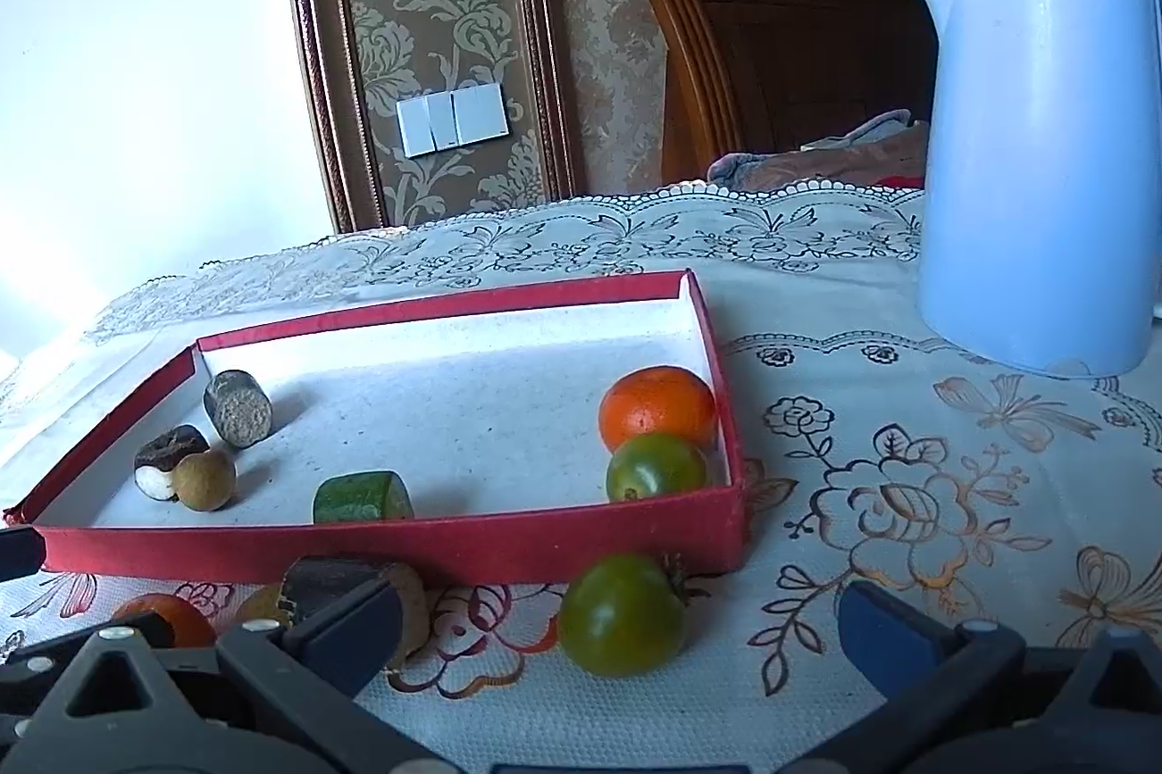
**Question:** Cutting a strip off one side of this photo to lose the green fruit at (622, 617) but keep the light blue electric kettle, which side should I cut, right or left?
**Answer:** left

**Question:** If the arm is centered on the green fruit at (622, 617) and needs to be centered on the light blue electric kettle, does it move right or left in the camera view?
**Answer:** right

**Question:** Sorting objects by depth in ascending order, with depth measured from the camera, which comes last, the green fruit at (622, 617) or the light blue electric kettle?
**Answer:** the light blue electric kettle

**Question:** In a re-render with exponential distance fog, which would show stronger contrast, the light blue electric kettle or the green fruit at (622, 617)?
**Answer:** the green fruit

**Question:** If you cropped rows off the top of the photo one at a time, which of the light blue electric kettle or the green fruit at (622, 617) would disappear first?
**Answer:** the light blue electric kettle

